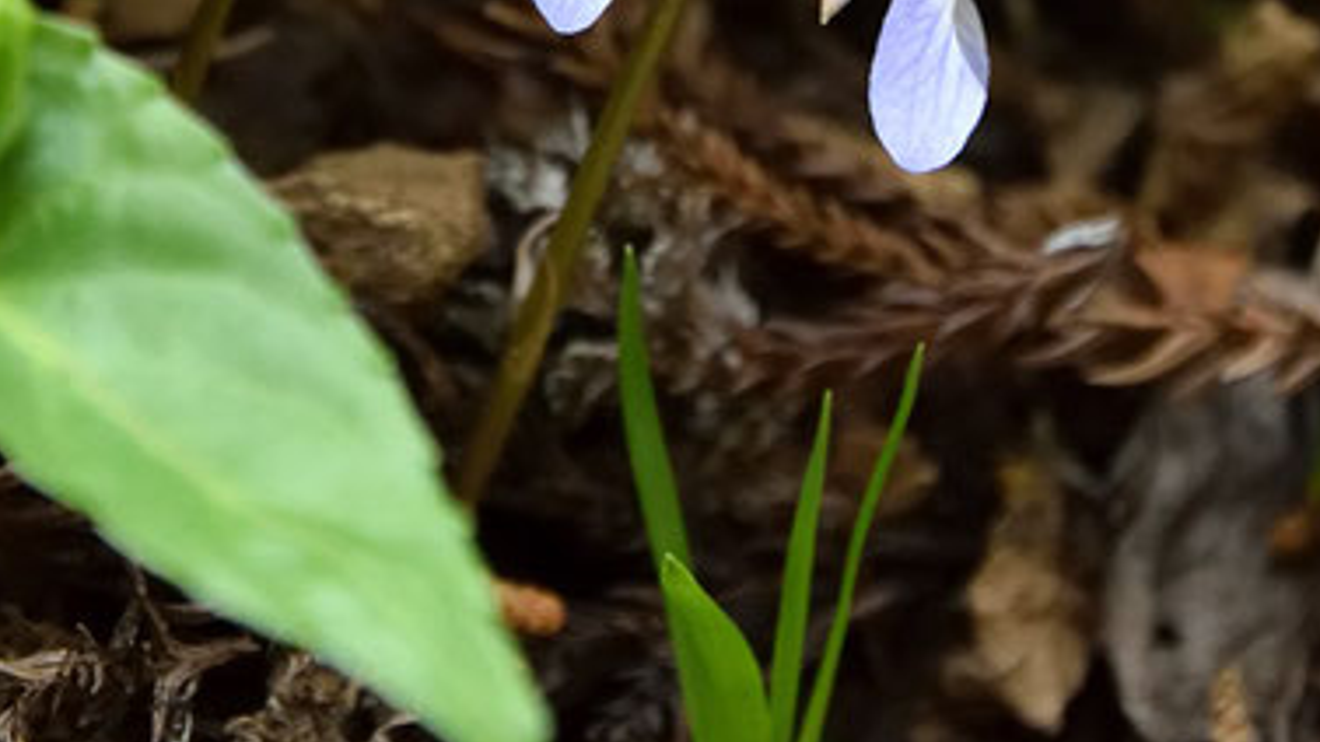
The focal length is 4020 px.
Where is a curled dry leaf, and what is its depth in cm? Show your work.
Position in the image: (1031, 603)
Edges: (1027, 460), (1038, 729)
Size in pixels = √((1038 − 1027)² + (729 − 460)²) = 269 px
Real size ≈ 1.2 cm
Depth = focal length × real size / size in pixels = 4020 × 1.2 / 269 = 17.9 cm
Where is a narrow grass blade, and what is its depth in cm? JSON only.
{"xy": [838, 628], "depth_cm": 15.3}
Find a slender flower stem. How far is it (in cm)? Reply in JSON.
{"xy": [621, 120], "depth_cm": 16.3}
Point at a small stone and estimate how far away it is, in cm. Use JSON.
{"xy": [393, 218], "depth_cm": 17.8}
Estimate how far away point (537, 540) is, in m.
0.181
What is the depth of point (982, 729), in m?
0.183
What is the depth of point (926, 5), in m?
0.153
